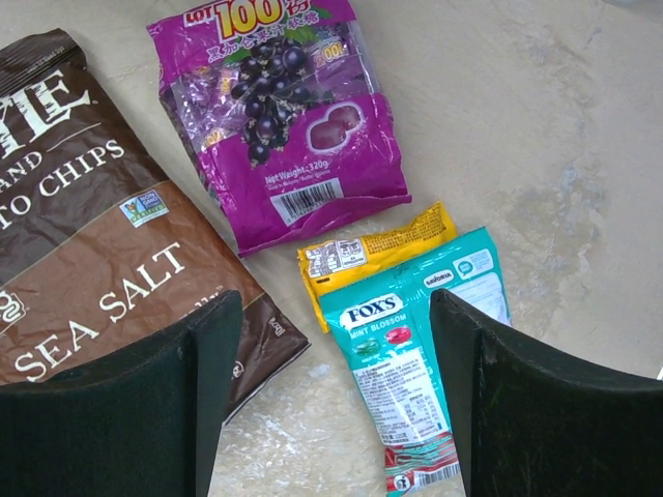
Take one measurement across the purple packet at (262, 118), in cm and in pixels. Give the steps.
Physical span ~ 12.9 cm
Opposite edges: (185, 147), (375, 78)
Span in the image = sqrt((375 - 185)**2 + (147 - 78)**2) = 202 px
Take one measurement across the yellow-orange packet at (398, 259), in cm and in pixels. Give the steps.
Physical span ~ 11.3 cm
Opposite edges: (309, 293), (451, 240)
Span in the image = sqrt((451 - 309)**2 + (293 - 240)**2) = 152 px
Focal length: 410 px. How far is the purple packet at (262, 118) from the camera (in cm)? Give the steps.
Depth = focal length * physical span / span in the image = 410 * 12.9 / 202 = 26.2 cm
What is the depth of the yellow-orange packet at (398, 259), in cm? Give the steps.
Depth = focal length * physical span / span in the image = 410 * 11.3 / 152 = 30.5 cm
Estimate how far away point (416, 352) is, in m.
0.285
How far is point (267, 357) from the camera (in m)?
0.259
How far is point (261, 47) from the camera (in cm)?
24.9
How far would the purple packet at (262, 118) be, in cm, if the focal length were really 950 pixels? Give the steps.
Depth = focal length * physical span / span in the image = 950 * 12.9 / 202 = 60.7 cm
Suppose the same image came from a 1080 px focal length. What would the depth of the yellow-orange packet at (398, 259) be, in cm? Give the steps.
Depth = focal length * physical span / span in the image = 1080 * 11.3 / 152 = 80.3 cm
